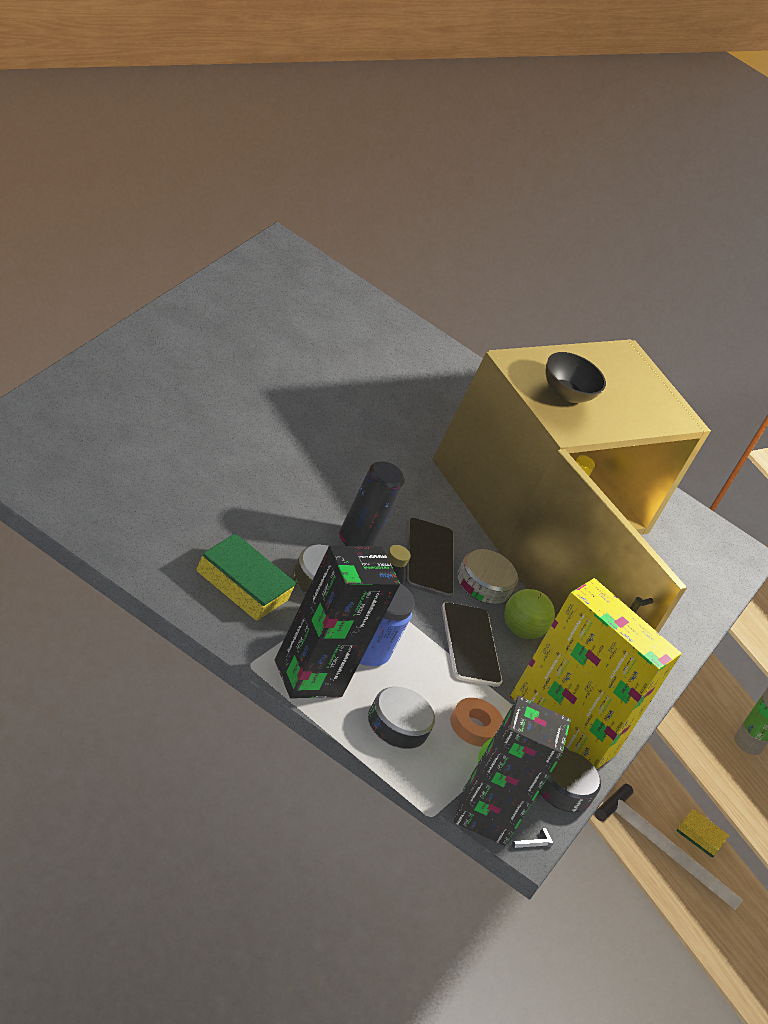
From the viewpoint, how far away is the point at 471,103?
6.235 metres

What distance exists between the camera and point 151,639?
416.3 centimetres

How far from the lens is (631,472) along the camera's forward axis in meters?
3.403

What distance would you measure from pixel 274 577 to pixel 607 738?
0.498m

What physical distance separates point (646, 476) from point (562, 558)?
1.054 ft

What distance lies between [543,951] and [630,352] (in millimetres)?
1198

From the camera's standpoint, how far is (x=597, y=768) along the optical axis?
2.956 metres

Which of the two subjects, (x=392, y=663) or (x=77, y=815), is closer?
(x=392, y=663)

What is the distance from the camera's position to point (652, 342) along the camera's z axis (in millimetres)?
5631

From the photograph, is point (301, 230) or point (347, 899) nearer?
point (347, 899)

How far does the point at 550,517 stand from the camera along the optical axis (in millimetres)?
3125

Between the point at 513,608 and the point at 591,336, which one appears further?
the point at 591,336

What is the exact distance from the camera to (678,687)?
3152 millimetres

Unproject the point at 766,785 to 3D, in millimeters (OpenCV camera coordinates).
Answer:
(710, 508, 4040)

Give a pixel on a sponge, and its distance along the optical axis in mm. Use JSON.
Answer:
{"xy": [245, 576], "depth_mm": 2933}

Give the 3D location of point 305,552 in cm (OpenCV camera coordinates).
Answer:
(-10.9, 5.6, 301.5)

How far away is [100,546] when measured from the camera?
9.600ft

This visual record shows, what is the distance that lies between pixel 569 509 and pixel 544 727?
48.2 cm

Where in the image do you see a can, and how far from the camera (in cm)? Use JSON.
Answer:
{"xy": [401, 717], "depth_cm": 284.1}
